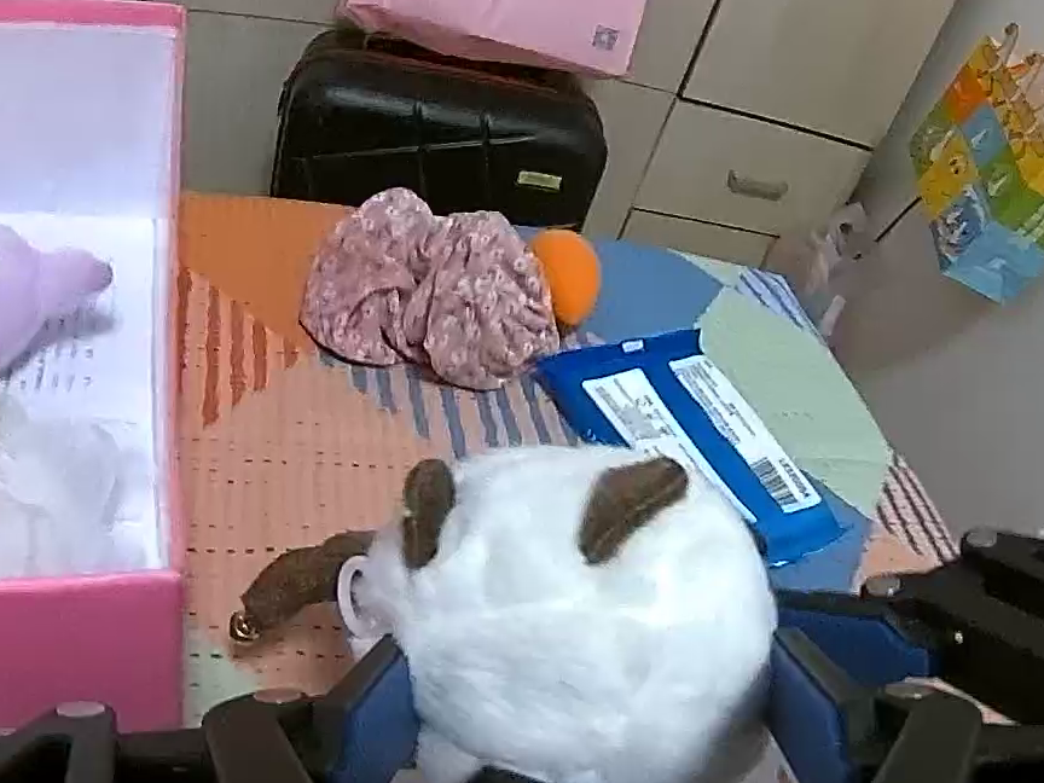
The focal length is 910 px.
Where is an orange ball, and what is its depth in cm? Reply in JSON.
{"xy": [572, 272], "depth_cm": 41.2}
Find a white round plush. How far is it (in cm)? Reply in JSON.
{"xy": [590, 628], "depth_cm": 13.5}
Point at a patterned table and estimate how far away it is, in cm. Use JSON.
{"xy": [288, 447], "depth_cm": 32.1}
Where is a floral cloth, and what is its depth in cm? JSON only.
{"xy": [433, 290], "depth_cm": 35.9}
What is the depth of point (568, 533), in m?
0.144
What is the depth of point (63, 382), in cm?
29.5
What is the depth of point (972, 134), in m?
0.938
